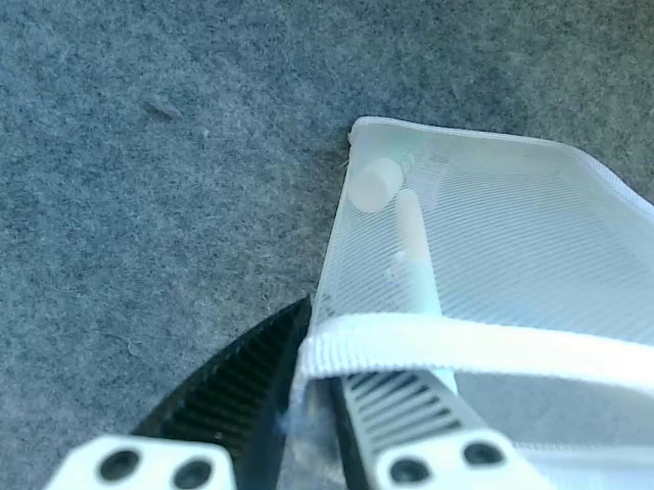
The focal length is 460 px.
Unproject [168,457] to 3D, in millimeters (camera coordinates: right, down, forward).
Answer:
(-25, 34, 73)

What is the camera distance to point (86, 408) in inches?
10.43

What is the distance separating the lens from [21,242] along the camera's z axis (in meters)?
0.257

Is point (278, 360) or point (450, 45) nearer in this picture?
point (278, 360)

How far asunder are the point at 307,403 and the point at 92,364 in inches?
7.96

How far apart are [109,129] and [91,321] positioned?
0.358 ft

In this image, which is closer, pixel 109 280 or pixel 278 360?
pixel 278 360

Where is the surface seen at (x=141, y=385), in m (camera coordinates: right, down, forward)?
(-0.106, 0.083, 0.268)

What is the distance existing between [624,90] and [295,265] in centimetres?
24.2

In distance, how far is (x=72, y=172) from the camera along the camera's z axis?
259 mm

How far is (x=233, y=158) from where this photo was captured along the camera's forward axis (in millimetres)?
270

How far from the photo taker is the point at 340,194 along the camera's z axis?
279mm

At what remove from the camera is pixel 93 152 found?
10.24 inches

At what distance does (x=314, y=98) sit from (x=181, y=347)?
0.546 feet

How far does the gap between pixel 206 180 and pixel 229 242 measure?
3.8 centimetres

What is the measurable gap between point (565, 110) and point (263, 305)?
0.227 m

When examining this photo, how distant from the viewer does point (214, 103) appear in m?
0.268

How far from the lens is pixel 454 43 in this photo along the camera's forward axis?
0.936 ft

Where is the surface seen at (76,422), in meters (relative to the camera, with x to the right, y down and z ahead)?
(-0.141, 0.103, 0.265)

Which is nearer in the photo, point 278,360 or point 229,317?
point 278,360

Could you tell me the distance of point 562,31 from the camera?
0.965ft
